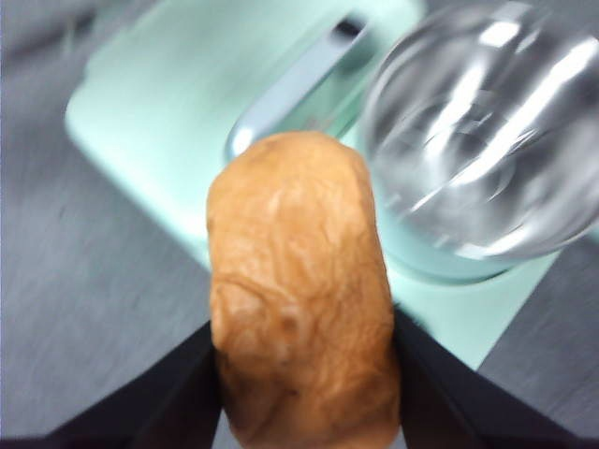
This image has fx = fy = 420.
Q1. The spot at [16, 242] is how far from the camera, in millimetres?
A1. 371 millimetres

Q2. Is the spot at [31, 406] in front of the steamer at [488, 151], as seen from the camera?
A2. no

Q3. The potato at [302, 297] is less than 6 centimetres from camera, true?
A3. no

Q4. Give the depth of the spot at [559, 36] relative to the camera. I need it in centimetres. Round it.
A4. 25 centimetres

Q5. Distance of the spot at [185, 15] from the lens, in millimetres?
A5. 331 millimetres

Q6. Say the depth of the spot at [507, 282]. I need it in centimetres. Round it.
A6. 30 centimetres

